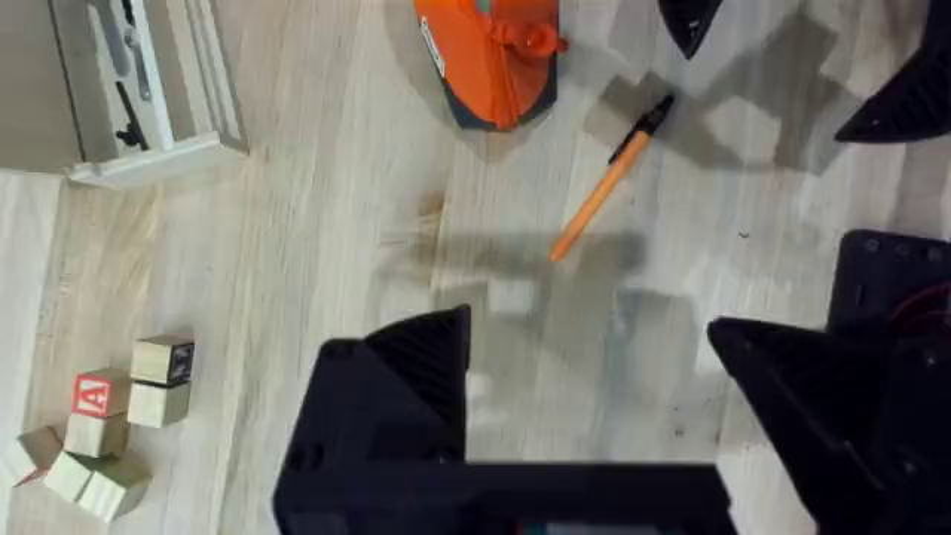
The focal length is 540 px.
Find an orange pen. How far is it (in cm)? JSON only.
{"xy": [632, 147], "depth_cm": 39.4}
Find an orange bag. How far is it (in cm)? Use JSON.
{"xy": [494, 42], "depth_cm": 32.4}
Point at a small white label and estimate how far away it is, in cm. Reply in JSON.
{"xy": [424, 23], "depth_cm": 35.9}
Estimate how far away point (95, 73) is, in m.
0.427
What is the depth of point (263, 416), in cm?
43.4
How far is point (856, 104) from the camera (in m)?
0.388
